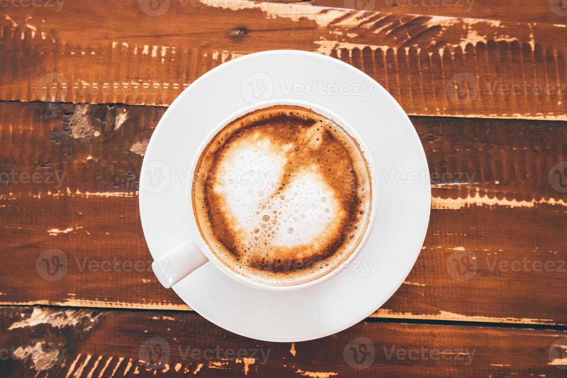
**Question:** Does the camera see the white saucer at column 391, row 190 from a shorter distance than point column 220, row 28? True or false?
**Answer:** True.

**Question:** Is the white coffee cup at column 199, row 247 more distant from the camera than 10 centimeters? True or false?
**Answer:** True.

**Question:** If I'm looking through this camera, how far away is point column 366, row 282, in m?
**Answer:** Approx. 0.250 meters.

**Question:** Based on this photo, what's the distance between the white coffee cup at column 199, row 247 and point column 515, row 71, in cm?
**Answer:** Approx. 22.3 centimeters.

